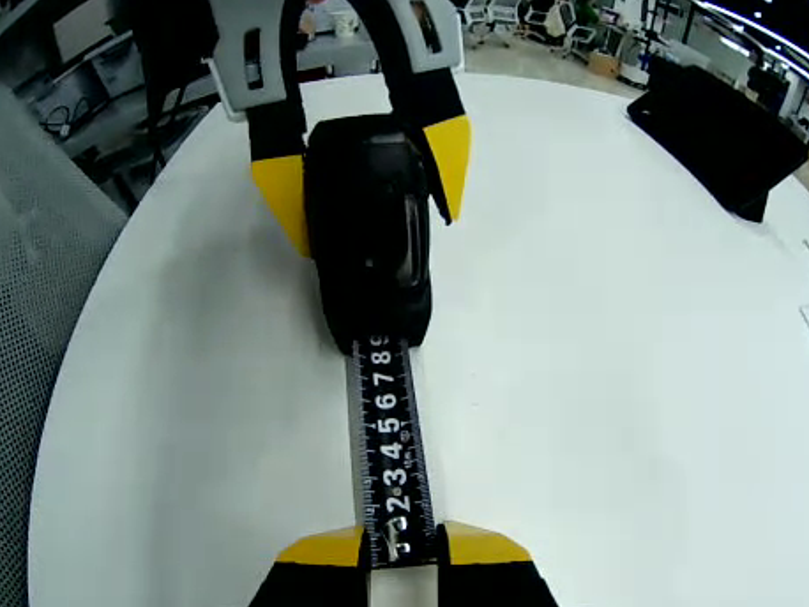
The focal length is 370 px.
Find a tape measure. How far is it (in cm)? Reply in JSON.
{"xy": [393, 491], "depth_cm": 12.4}
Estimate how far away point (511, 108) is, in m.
0.34
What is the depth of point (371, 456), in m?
0.13
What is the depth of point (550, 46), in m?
3.32
